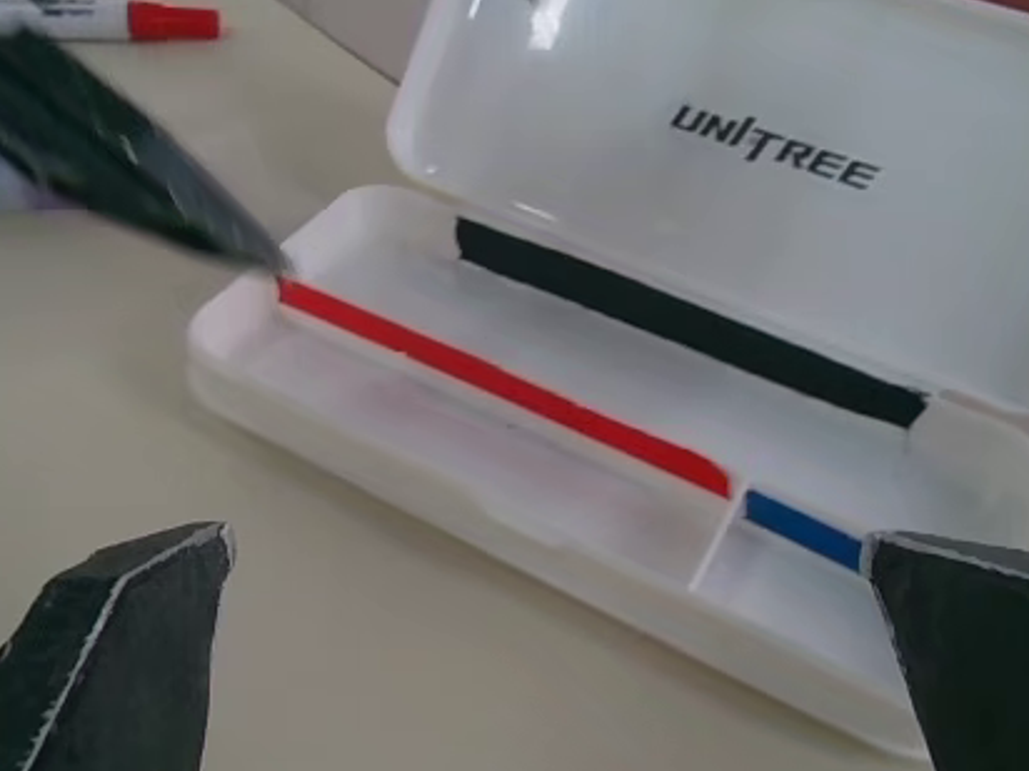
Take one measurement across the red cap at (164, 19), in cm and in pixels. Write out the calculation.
Physical size: about 3.2 cm
Opposite edges: (128, 19), (221, 19)
Apparent size = 221 - 128 = 93 px
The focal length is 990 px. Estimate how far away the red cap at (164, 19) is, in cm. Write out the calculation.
Distance = focal length * physical size / apparent size = 990 * 3.2 / 93 = 34.1 cm
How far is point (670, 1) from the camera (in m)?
0.25
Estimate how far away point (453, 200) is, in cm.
28.1
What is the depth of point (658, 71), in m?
0.25
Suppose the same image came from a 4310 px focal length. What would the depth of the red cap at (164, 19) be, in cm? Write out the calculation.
Distance = focal length * physical size / apparent size = 4310 * 3.2 / 93 = 148.3 cm
